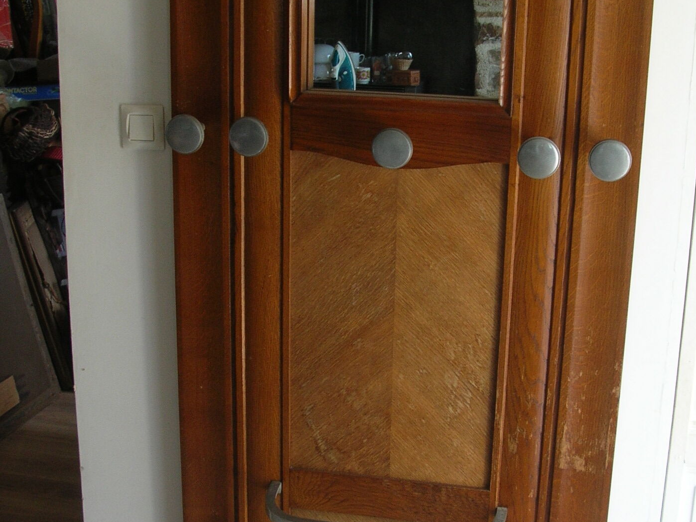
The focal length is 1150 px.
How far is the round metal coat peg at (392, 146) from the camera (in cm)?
200.5
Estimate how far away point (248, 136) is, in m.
2.021
